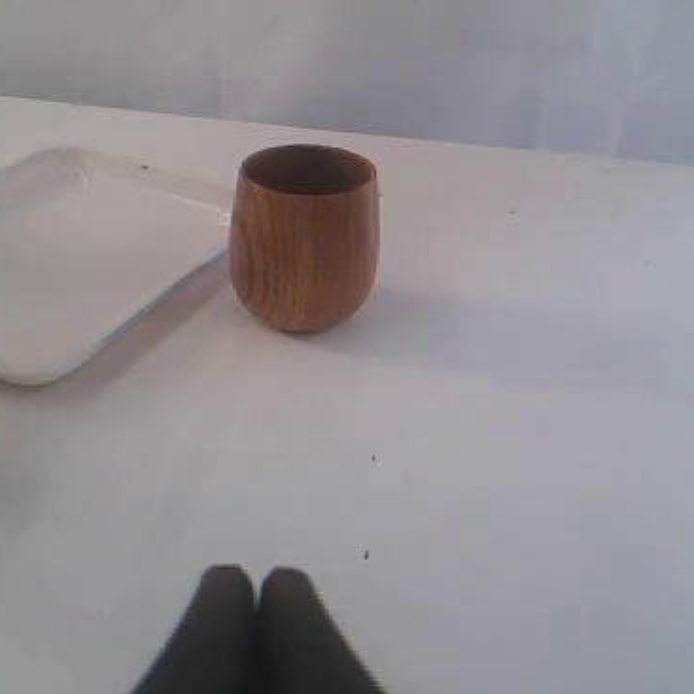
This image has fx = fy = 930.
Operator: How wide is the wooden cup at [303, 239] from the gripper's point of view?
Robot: about 2.8in
